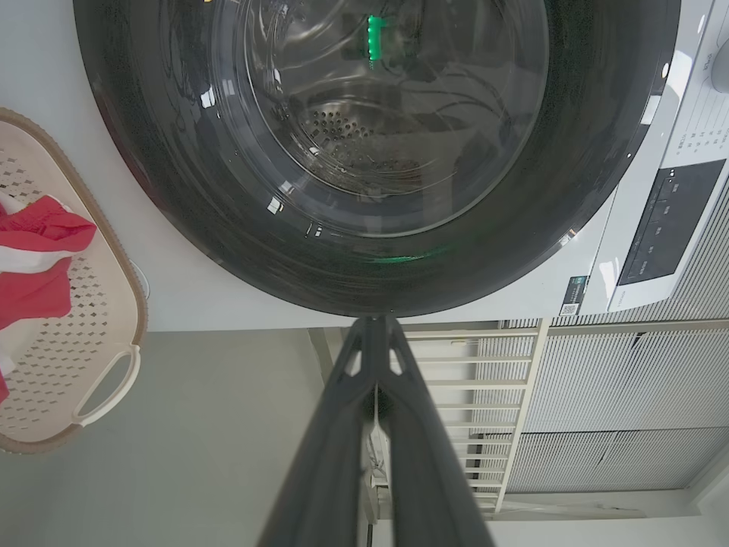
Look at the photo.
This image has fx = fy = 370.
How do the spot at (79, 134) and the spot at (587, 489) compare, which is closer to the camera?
Should be the spot at (79, 134).
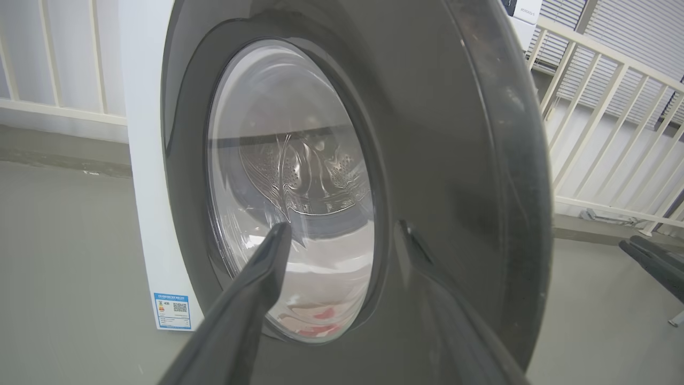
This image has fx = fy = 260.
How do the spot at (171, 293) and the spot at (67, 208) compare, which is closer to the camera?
Should be the spot at (171, 293).
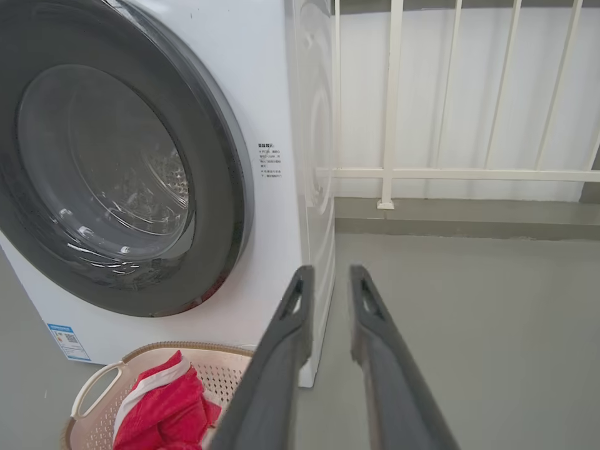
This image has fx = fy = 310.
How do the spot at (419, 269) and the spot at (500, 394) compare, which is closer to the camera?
Should be the spot at (500, 394).
